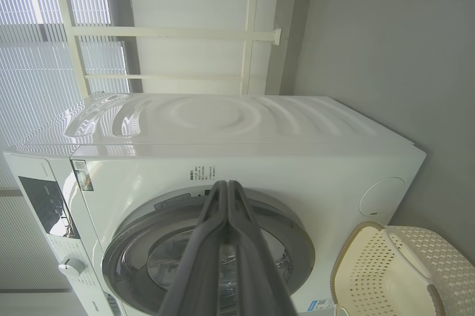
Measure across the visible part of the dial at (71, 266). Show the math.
Actual size ~ 5.5 cm
Edge pixels: (62, 260), (81, 273)
Size in the image = sqrt((81 - 62)**2 + (273 - 260)**2) = 23 px
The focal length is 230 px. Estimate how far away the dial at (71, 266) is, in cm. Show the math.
Distance from the camera = focal length * actual size / size in the image = 230 * 5.5 / 23 = 55.0 cm
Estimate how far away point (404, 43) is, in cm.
51.9
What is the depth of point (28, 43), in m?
1.232
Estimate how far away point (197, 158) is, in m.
0.408
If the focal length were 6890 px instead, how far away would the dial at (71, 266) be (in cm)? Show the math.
Distance from the camera = focal length * actual size / size in the image = 6890 * 5.5 / 23 = 1647.6 cm
